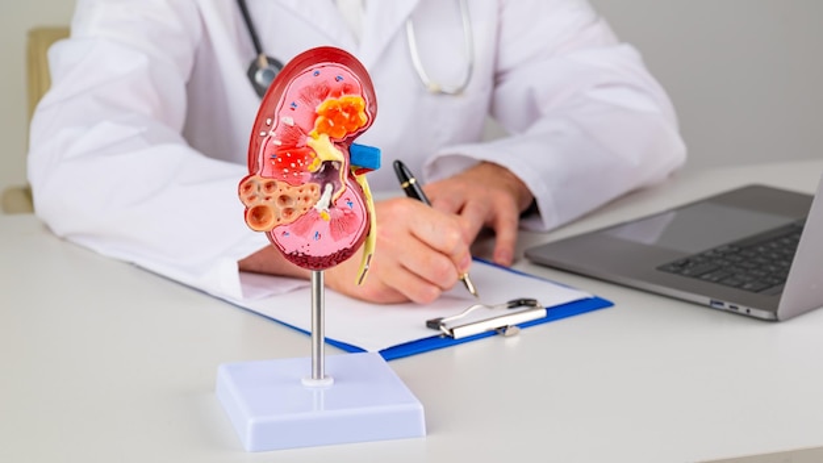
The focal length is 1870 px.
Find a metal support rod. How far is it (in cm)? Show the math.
Location: (317, 325)
Opposite edges: (317, 270), (317, 379)
Size in the image = 379 - 270 = 109 px
Actual size ≈ 6.9 cm
Distance from the camera = focal length · actual size / size in the image = 1870 · 6.9 / 109 = 118.4 cm
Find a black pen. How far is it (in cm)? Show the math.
Location: (421, 196)
Opposite edges: (396, 161), (476, 296)
Size in the image = √((476 - 396)² + (296 - 161)²) = 157 px
Actual size ≈ 12.5 cm
Distance from the camera = focal length · actual size / size in the image = 1870 · 12.5 / 157 = 148.9 cm
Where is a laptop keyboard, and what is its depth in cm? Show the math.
Location: (744, 262)
Opposite edges: (658, 268), (796, 250)
Size in the image = √((796 - 658)² + (268 - 250)²) = 139 px
Actual size ≈ 11.0 cm
Distance from the camera = focal length · actual size / size in the image = 1870 · 11.0 / 139 = 148.0 cm
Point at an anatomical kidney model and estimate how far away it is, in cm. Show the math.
Location: (313, 161)
Opposite edges: (310, 268), (318, 48)
Size in the image = √((318 - 310)² + (268 - 48)²) = 220 px
Actual size ≈ 13.8 cm
Distance from the camera = focal length · actual size / size in the image = 1870 · 13.8 / 220 = 117.3 cm
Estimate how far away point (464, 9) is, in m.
1.888
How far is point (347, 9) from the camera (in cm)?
182.4
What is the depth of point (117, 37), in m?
1.656
